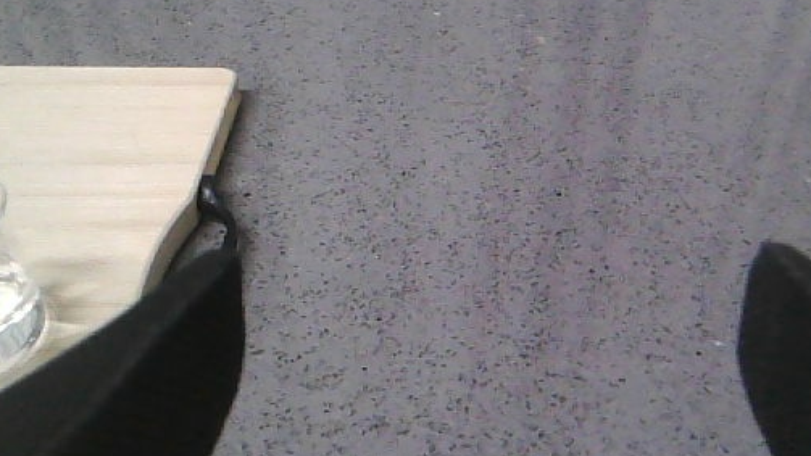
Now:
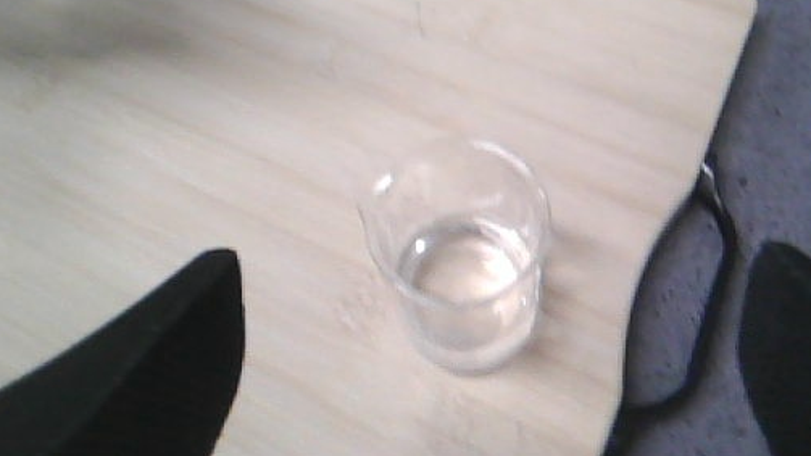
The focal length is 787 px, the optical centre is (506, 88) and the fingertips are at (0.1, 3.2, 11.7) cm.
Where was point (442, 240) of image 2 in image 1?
out of view
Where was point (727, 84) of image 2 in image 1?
[216, 128]
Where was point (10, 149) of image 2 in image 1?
out of view
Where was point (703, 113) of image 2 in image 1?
[196, 151]
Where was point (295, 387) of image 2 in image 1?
out of view
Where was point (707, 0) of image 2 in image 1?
[193, 82]
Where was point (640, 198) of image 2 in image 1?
[144, 219]
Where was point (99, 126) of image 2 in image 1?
out of view
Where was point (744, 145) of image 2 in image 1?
[246, 172]
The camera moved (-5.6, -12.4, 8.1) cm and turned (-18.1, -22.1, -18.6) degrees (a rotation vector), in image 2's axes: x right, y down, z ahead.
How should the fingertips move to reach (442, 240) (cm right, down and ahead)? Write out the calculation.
Same point in image 1: out of view, so can't triangulate
Estimated depth ≈ 26.9 cm
Right of the camera = (x − centre x) × depth / focal length = (442 − 506) × 26.9 / 787 = -2.2 cm
Down from the camera = (y − centre y) × depth / focal length = (240 − 88) × 26.9 / 787 = 5.2 cm
From the fingertips = (right, down, depth) − fingertips = (-2.2, 5.2, 26.9) − (0.1, 3.2, 11.7) = (-2.3, 2.0, 15.2) cm
If I closed now, would that point be between the fingertips? no
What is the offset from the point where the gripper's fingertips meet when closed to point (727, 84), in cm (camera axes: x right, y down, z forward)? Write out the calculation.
Same point in image 1: (216, 128)
Lens distortion: small
Corrected for the turn = (216, 128) rotated by (18.1, 22.1, 18.6) degrees = (566, -165)
Disparity in y = -165 − 84 = -249 px
Pixels from centre = -165 − 88 = -253 px
Depth = (focal length × move down − pixels from centre × move ahead) / disparity = (787 × (-12.4) − (-253) × 8.1) / (-249) = (-9758.8 − (-2049.3)) / (-249) = -7709.5 / (-249) = 31.0 cm
Right of the camera = (x − centre x) × depth / focal length = (727 − 506) × 31.0 / 787 = 8.7 cm
Down from the camera = (y − centre y) × depth / focal length = (84 − 88) × 31.0 / 787 = -0.2 cm
From the fingertips = (right, down, depth) − fingertips = (8.7, -0.2, 31.0) − (0.1, 3.2, 11.7) = (8.6, -3.4, 19.3) cm
If I closed now, would that point be between the fingertips? no
